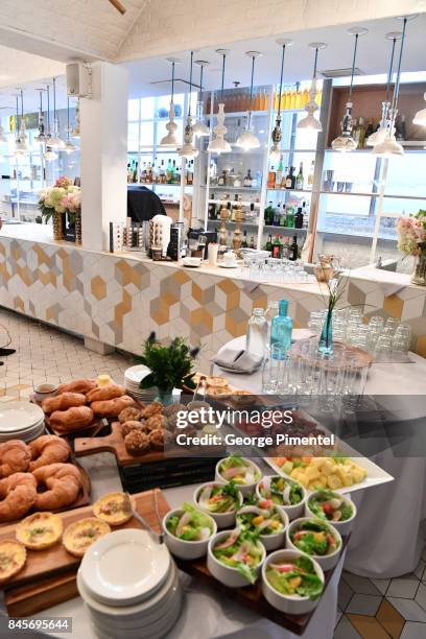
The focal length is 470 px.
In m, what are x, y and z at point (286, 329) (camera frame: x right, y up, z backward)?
(0.37, -0.05, -2.32)

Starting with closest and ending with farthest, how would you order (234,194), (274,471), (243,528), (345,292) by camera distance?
1. (243,528)
2. (274,471)
3. (345,292)
4. (234,194)

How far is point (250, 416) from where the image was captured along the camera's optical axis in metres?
1.63

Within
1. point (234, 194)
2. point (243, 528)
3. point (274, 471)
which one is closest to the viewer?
point (243, 528)

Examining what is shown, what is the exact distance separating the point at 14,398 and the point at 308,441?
9.93 feet

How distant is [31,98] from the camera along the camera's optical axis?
770 centimetres

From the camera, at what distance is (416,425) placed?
201cm

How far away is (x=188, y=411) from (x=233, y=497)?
36 centimetres

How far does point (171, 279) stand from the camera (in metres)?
4.20

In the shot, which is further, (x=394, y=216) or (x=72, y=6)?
(x=394, y=216)

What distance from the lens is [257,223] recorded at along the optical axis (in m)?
6.10

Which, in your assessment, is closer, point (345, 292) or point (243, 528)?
point (243, 528)

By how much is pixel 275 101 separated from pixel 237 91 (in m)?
0.62

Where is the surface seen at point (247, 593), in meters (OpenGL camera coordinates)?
(0.08, -0.59, -1.01)

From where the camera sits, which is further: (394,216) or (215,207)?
(215,207)

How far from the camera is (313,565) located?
1035 mm

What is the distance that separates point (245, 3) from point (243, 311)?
7.76 feet

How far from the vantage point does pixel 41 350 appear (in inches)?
198

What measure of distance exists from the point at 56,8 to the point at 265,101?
2.74 m

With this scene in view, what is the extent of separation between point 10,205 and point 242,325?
9092 mm

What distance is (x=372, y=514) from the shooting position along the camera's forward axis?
6.82 ft

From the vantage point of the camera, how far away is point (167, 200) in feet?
23.7

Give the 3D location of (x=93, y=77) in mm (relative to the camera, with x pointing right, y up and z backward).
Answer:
(-1155, 2335, -4508)
